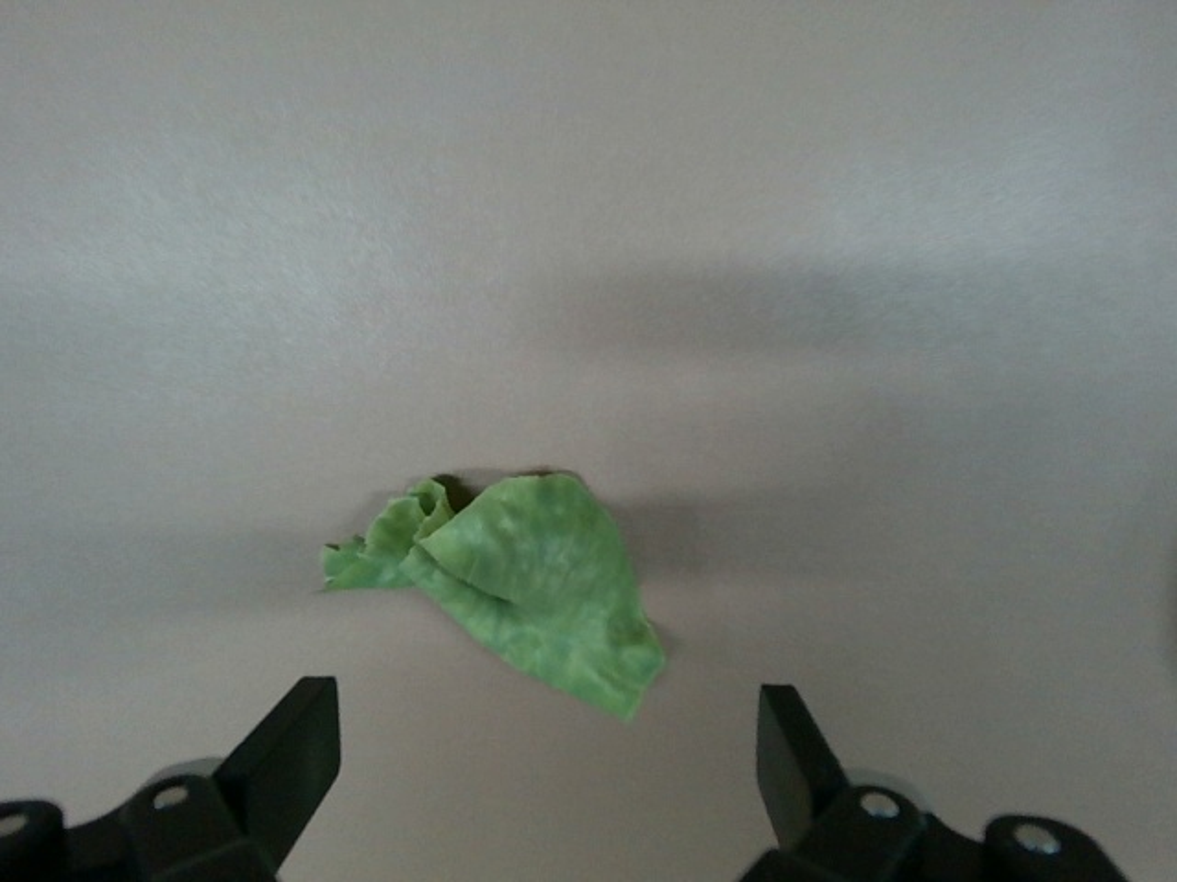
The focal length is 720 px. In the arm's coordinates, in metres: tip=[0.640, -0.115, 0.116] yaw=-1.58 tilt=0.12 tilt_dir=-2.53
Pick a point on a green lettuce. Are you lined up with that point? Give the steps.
Green lettuce: pixel (521, 585)
Where the gripper would land: (546, 577)
Offset right in the picture ≈ -0.009 m
Offset up in the picture ≈ -0.002 m
Picture right, in the arm's axes = (cos(yaw), sin(yaw)) = (cos(-1.58), sin(-1.58)) = (-0.009, -1.000)
Picture up, in the arm's axes = (-sin(yaw), cos(yaw)) = (1.000, -0.009)
Move = offset right × picture right + offset up × picture up = -0.009 × (-0.009, -1.000) + (-0.002) × (1.000, -0.009) = (-0.002, 0.009) m
Target = tip + move = (0.640, -0.115) + (-0.002, 0.009) = (0.638, -0.106) m
Distance to move = √((-0.002)² + 0.009²) = 0.009 m
Lined up (within 0.02 m)? 0.009 < 0.02, so yes
